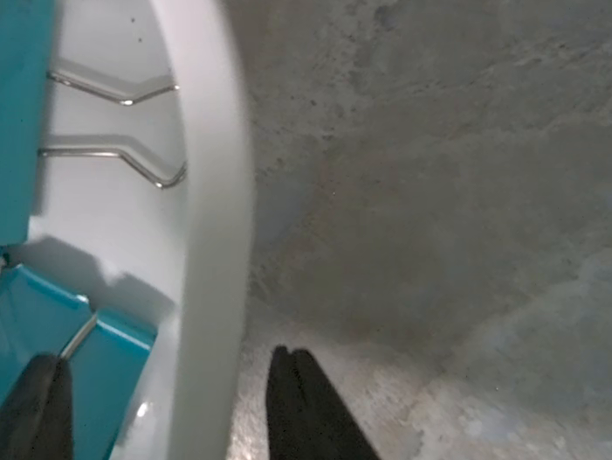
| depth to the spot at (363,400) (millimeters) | 134 |
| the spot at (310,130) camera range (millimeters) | 123 |
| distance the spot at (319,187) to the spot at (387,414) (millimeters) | 45 |
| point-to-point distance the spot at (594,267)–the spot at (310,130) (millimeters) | 56 |
